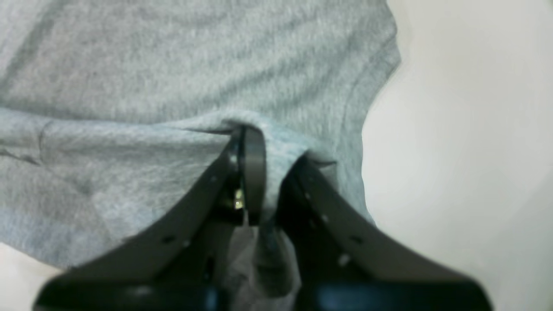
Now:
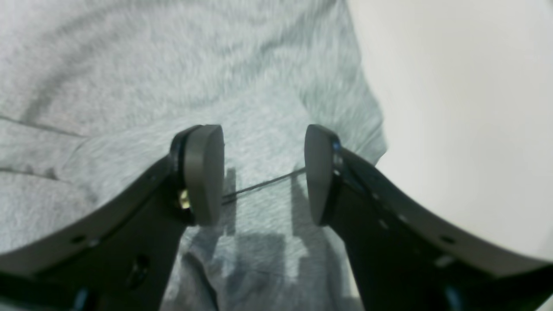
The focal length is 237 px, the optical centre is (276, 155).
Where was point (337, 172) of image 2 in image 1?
on the gripper
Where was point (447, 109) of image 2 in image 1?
[457, 29]
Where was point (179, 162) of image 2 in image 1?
on the gripper
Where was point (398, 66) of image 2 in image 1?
out of view
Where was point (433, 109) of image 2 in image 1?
[443, 29]
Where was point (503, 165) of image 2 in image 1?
[511, 84]
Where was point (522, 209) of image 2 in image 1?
[529, 126]
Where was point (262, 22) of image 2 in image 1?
out of view
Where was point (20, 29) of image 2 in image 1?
out of view
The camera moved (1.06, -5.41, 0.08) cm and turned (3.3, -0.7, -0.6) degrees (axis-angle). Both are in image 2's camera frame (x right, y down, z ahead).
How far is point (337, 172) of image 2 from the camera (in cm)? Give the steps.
Match in image 1: it moves with the camera, so can't triangulate
Depth: about 8.2 cm
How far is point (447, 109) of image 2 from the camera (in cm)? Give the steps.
Match in image 1: (457, 29)
Lens distortion: small
Corrected for the turn = (457, 29) rotated by (-3.3, 0.7, 0.6) degrees = (458, 47)
Shift in y = 47 - 109 = -62 px
Pixels from centre = 47 - 155 = -108 px
Depth = (focal length * move down - pixels from centre * move ahead) / shift = (237 * (-5.41) - (-108) * 0.08) / (-62) = (-1282.17 - (-8.64)) / (-62) = -1273.53 / (-62) = 20.5 cm
